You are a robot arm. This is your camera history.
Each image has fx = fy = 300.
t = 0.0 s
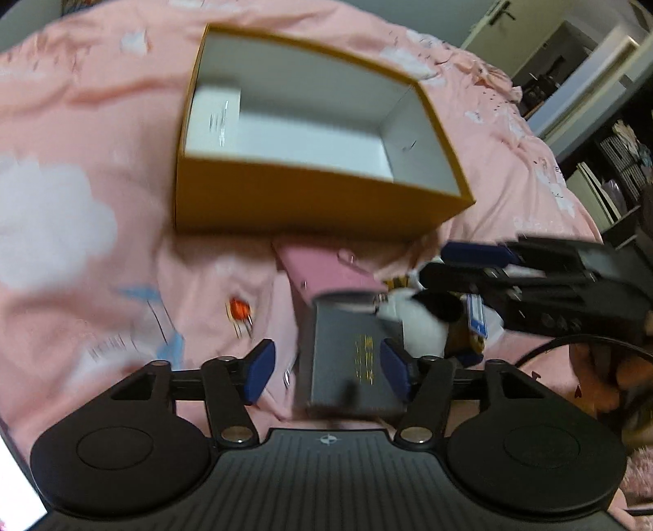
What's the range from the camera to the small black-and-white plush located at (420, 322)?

23.7 centimeters

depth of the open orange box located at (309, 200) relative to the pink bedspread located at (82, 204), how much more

11.5 centimeters

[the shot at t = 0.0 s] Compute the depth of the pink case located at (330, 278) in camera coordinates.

24.1 centimeters

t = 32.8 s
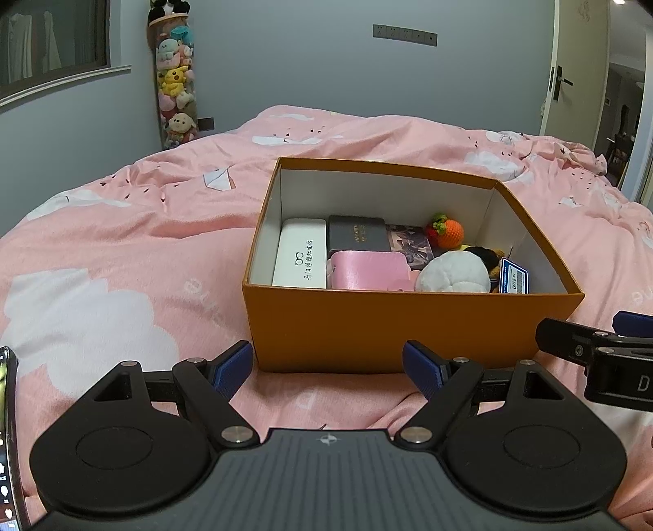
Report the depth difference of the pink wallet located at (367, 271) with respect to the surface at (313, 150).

-28.2 centimeters

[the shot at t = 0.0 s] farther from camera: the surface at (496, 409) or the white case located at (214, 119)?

the white case located at (214, 119)

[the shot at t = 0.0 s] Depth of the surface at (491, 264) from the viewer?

19.0 centimeters

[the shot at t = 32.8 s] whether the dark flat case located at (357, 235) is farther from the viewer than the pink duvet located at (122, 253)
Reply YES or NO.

YES

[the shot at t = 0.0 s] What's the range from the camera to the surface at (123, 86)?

21.6 centimeters

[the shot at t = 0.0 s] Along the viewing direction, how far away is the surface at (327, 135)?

38.4 centimeters

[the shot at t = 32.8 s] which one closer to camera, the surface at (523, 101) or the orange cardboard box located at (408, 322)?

the orange cardboard box located at (408, 322)

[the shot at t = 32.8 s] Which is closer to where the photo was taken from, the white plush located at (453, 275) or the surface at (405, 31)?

the white plush located at (453, 275)

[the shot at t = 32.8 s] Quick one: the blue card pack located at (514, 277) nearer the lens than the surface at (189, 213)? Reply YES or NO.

YES

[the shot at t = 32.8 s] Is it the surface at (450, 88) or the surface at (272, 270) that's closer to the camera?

the surface at (272, 270)

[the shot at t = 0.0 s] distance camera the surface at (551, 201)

35.8 centimeters

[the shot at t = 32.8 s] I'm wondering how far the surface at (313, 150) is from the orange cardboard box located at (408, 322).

45.8 centimeters

